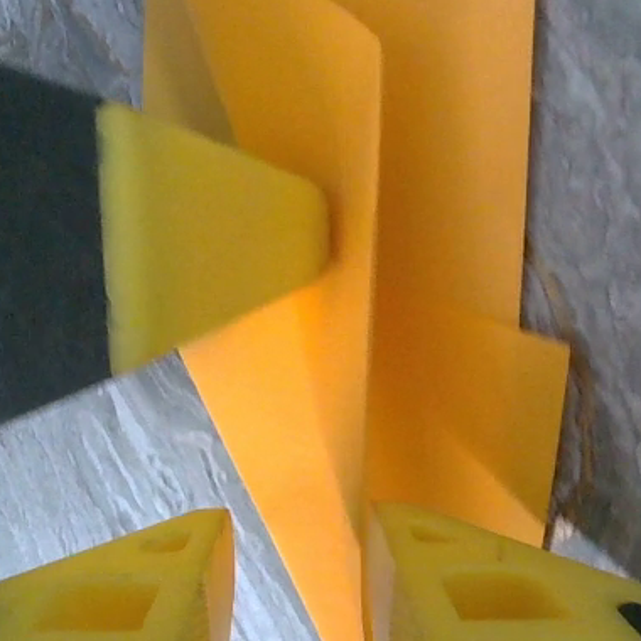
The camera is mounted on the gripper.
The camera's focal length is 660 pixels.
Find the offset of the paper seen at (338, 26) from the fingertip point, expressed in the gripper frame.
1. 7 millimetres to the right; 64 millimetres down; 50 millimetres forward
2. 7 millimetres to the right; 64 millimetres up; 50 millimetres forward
2
